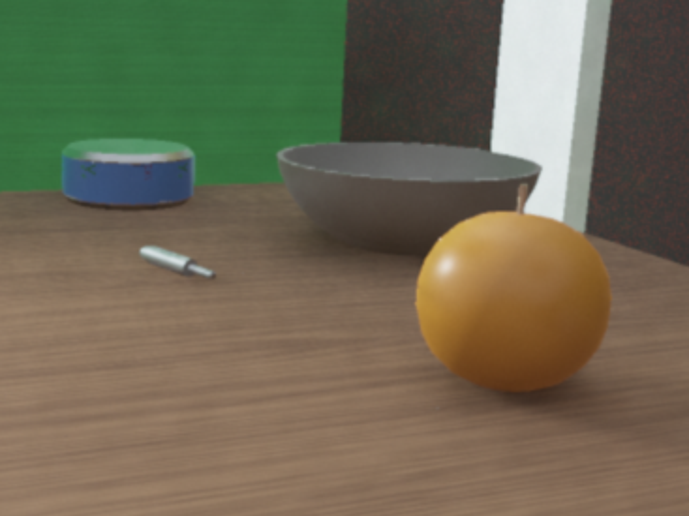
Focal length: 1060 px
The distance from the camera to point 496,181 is 53.3 centimetres.
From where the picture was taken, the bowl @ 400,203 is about 52.7 centimetres away.
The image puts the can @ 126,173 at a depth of 64.6 centimetres.
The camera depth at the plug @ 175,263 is 50.3 centimetres.
